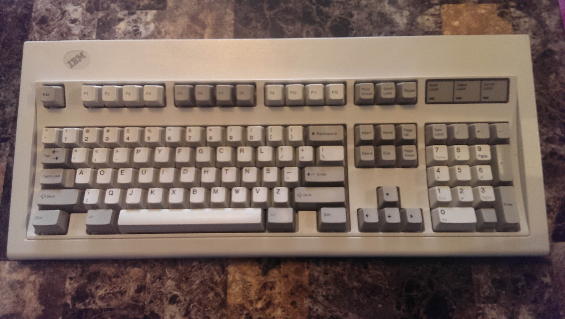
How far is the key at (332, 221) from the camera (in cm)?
38.0
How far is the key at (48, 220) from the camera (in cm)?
38.3
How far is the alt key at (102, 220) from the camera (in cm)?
38.2
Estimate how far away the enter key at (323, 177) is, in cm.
39.1
